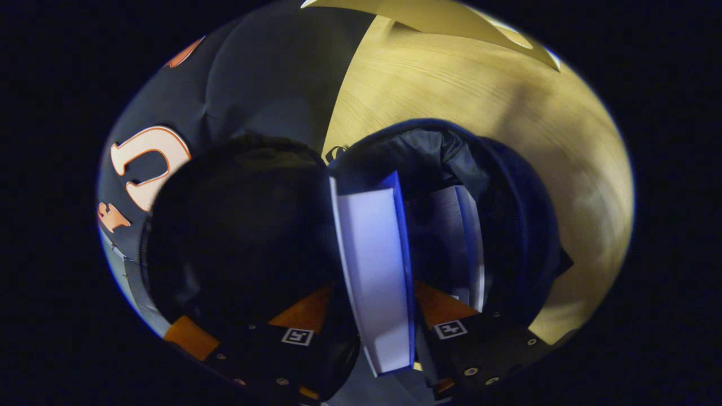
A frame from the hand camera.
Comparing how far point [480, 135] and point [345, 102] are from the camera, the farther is point [345, 102].
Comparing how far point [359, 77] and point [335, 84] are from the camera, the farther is point [335, 84].
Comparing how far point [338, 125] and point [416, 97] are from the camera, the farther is point [338, 125].
